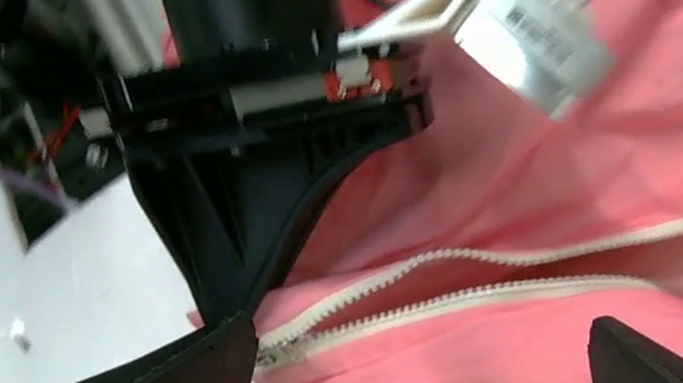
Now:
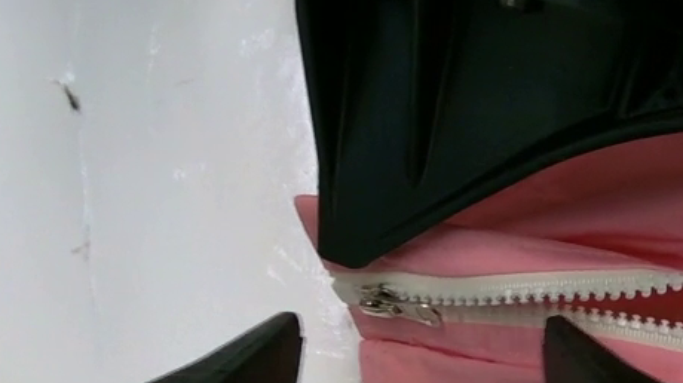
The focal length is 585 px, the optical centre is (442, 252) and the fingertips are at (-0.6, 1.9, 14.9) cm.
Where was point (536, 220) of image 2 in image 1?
[340, 263]
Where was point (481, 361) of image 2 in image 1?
[338, 371]
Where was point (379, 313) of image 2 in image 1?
[266, 368]
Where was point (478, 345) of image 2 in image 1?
[333, 364]
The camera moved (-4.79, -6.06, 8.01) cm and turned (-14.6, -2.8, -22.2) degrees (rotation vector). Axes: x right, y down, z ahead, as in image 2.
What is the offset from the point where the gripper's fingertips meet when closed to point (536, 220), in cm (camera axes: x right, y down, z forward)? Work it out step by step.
Match in image 1: (340, 263)
Lens distortion: small
Corrected for the turn = (340, 263) rotated by (14.6, 2.8, 22.2) degrees = (398, 80)
Disparity in y = 80 - 220 = -140 px
Pixels from centre = 80 - 252 = -172 px
Depth = (focal length * move down - pixels from centre * move ahead) / disparity = (585 * (-6.06) - (-172) * 8.01) / (-140) = (-3545.1 - (-1377.72)) / (-140) = -2167.38 / (-140) = 15.5 cm
Right of the camera = (x - centre x) * depth / focal length = (536 - 442) * 15.5 / 585 = 2.5 cm
Down from the camera = (y - centre y) * depth / focal length = (220 - 252) * 15.5 / 585 = -0.8 cm
From the fingertips = (right, down, depth) - fingertips = (2.5, -0.8, 15.5) - (-0.6, 1.9, 14.9) = (3.1, -2.7, 0.6) cm
Between the fingers? no
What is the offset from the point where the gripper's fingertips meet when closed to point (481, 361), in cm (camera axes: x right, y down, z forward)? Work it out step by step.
Match in image 1: (338, 371)
Lens distortion: small
Corrected for the turn = (338, 371) rotated by (14.6, 2.8, 22.2) degrees = (360, 182)
Disparity in y = 182 - 361 = -179 px
Pixels from centre = 182 - 252 = -70 px
Depth = (focal length * move down - pixels from centre * move ahead) / disparity = (585 * (-6.06) - (-70) * 8.01) / (-179) = (-3545.1 - (-560.7)) / (-179) = -2984.4 / (-179) = 16.7 cm
Right of the camera = (x - centre x) * depth / focal length = (481 - 442) * 16.7 / 585 = 1.1 cm
Down from the camera = (y - centre y) * depth / focal length = (361 - 252) * 16.7 / 585 = 3.1 cm
From the fingertips = (right, down, depth) - fingertips = (1.1, 3.1, 16.7) - (-0.6, 1.9, 14.9) = (1.7, 1.2, 1.8) cm
Between the fingers? no
